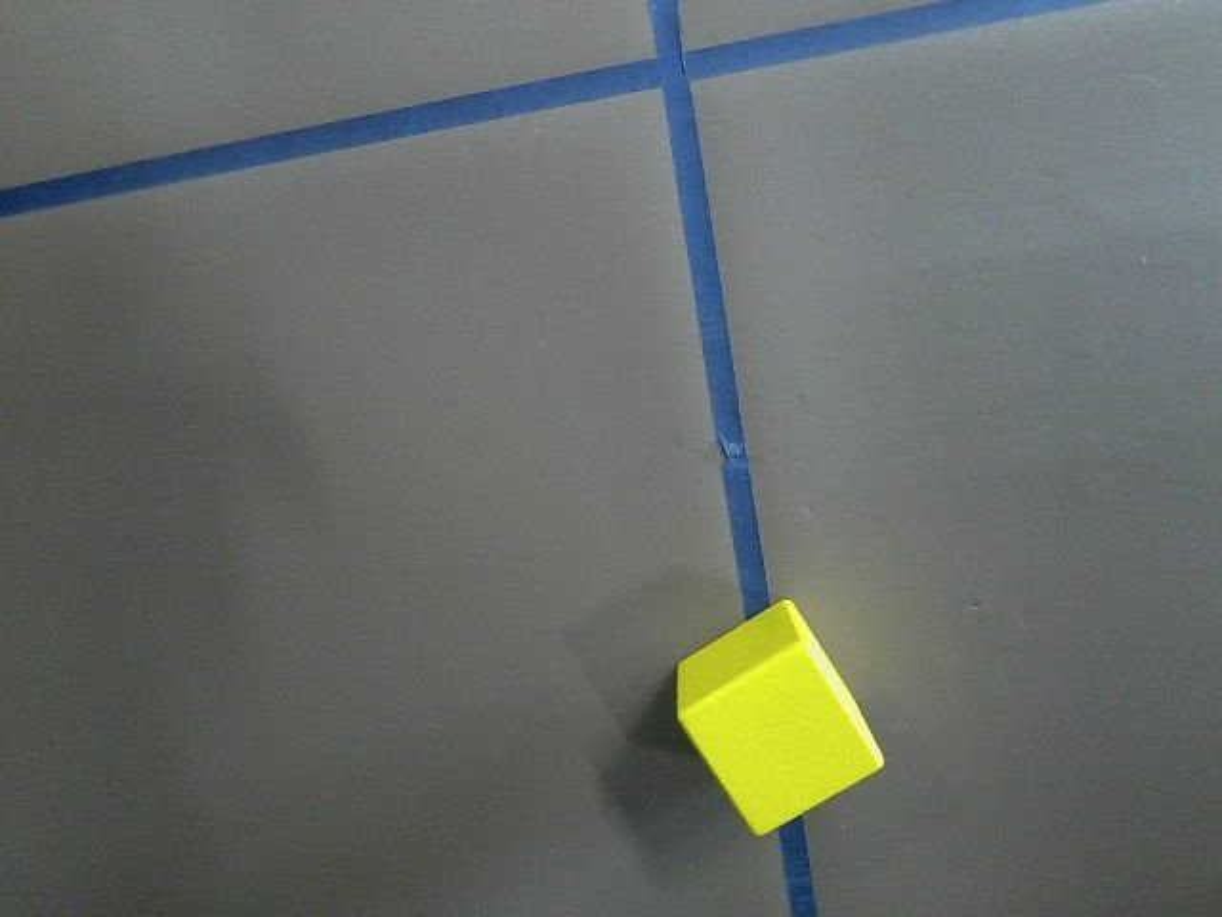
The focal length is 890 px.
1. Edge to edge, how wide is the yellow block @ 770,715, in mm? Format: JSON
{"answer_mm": 49}
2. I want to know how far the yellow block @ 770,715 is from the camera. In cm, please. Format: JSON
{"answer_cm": 27.9}
